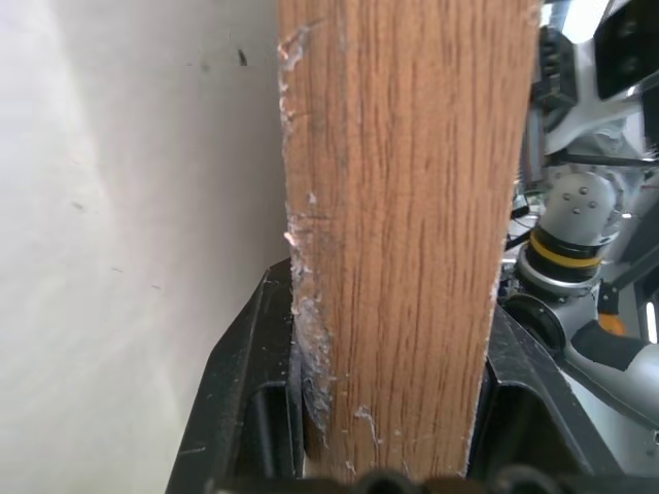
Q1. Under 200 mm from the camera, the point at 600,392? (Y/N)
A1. N

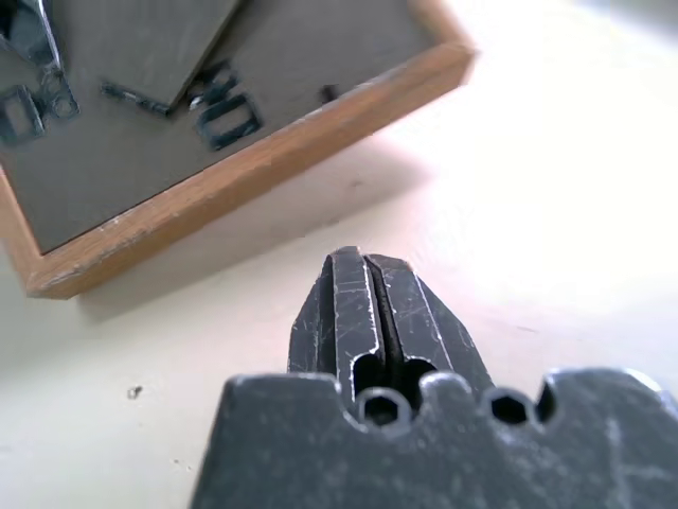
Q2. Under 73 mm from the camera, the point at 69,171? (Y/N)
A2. N

